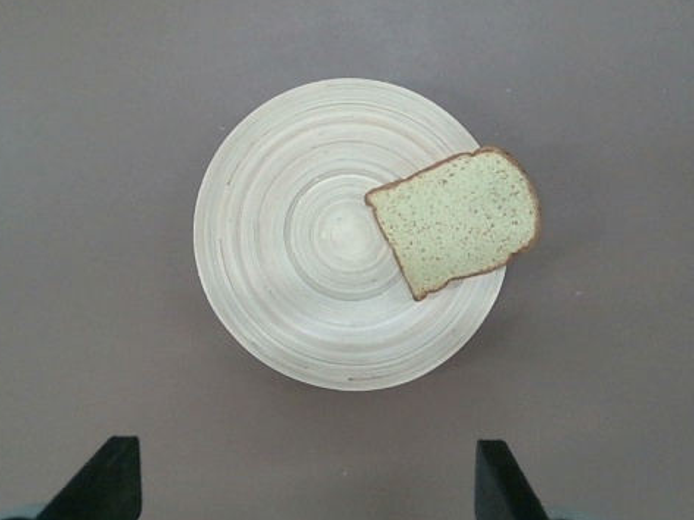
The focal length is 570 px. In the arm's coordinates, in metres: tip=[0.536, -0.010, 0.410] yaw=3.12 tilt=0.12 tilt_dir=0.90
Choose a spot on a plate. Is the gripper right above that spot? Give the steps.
Plate: at (304, 284)
Going straight down, the gripper lands at: (366, 221)
Gap right in the picture ≈ -0.064 m
Gap up in the picture ≈ -0.062 m
Picture right, in the arm's axes = (cos(yaw), sin(yaw)) = (cos(3.12), sin(3.12)) = (-1.000, 0.022)
Picture up, in the arm's axes = (-sin(yaw), cos(yaw)) = (-0.022, -1.000)
Move = gap right × picture right + gap up × picture up = -0.064 × (-1.000, 0.022) + (-0.062) × (-0.022, -1.000) = (0.065, 0.061) m
Goal = tip + move = (0.536, -0.010) + (0.065, 0.061) = (0.601, 0.051) m
Length of the move = √(0.065² + 0.061²) = 0.089 m
Lined up (within 0.02 m)? 0.089 ≥ 0.02, so no
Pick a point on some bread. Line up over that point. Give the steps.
Bread: at (454, 221)
Going straight down, the gripper lands at: (366, 221)
Gap right in the picture ≈ 0.082 m
Gap up in the picture ≈ 0.006 m
Picture right, in the arm's axes = (cos(yaw), sin(yaw)) = (cos(3.12), sin(3.12)) = (-1.000, 0.022)
Picture up, in the arm's axes = (-sin(yaw), cos(yaw)) = (-0.022, -1.000)
Move = gap right × picture right + gap up × picture up = 0.082 × (-1.000, 0.022) + 0.006 × (-0.022, -1.000) = (-0.082, -0.004) m
Goal = tip + move = (0.536, -0.010) + (-0.082, -0.004) = (0.454, -0.014) m
Length of the move = √((-0.082)² + (-0.004)²) = 0.082 m
Already lined up (within 0.02 m)? 0.082 ≥ 0.02, so no
